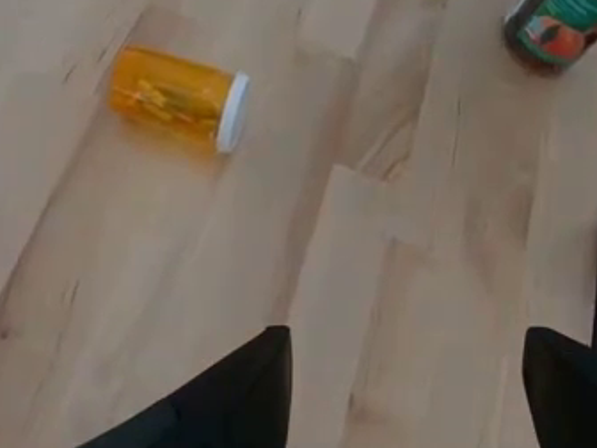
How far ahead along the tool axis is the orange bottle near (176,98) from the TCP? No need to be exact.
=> 22 cm.
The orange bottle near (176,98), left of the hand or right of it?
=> Left.
